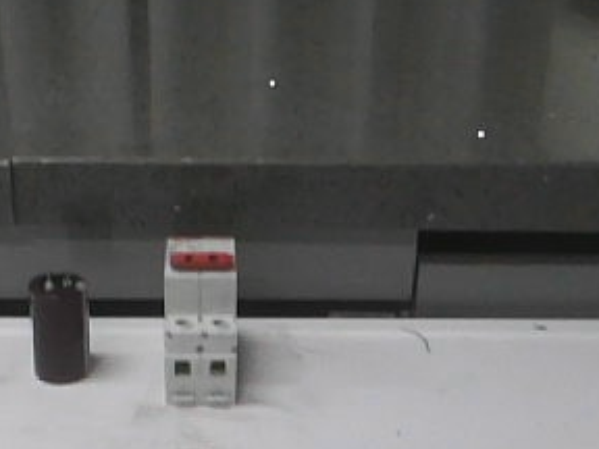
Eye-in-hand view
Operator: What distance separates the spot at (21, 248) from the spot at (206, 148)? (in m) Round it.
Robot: around 0.12 m
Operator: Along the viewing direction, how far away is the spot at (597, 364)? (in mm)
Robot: around 564 mm
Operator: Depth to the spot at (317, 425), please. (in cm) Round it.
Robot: around 49 cm
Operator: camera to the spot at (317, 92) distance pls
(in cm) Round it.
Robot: around 68 cm
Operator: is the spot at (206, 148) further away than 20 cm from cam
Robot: yes
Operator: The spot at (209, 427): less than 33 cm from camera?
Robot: no
